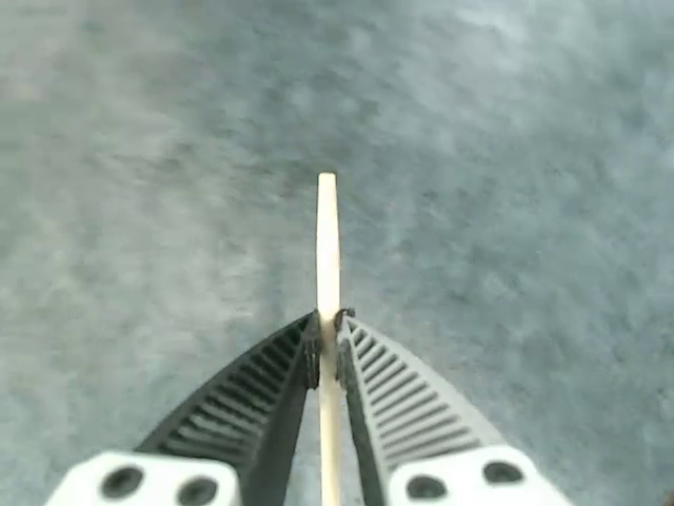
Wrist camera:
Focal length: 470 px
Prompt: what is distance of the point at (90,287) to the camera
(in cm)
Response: About 17.5 centimetres

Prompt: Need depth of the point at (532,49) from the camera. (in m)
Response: About 0.146 metres

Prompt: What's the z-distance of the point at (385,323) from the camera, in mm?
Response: About 161 millimetres

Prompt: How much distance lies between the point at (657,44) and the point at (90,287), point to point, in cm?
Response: About 20.3 centimetres

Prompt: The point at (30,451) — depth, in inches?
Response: About 7.3 inches

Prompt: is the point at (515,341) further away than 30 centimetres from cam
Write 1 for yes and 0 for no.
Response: 0

